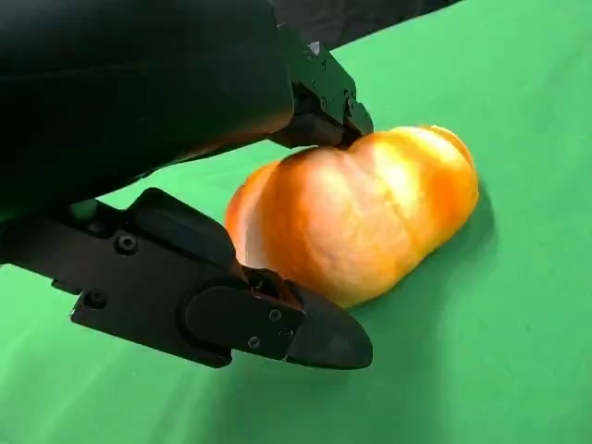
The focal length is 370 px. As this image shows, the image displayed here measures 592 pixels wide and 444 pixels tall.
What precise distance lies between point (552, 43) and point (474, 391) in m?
0.235

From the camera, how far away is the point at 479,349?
0.380 feet

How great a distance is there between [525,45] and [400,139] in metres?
0.193

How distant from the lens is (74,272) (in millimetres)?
74

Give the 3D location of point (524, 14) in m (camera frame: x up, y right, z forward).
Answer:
(0.172, 0.182, 0.295)

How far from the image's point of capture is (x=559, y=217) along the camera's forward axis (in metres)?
0.133

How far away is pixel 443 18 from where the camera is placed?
0.399 metres

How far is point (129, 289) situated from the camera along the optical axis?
7.9 centimetres

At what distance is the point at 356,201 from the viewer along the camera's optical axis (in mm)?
118

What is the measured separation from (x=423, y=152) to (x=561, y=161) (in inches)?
2.74

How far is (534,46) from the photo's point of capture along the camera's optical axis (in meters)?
0.241

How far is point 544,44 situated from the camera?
0.775 ft

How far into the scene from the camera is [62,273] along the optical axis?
7.3 centimetres

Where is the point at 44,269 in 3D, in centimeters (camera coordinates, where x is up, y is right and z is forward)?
(-0.9, -5.1, 7.2)

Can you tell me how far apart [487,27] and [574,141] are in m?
0.213

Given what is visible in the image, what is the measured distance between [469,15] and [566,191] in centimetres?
30.7

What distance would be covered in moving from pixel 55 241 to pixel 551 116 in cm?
20.7

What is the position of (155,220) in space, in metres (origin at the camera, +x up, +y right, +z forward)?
(0.001, -0.032, 0.081)
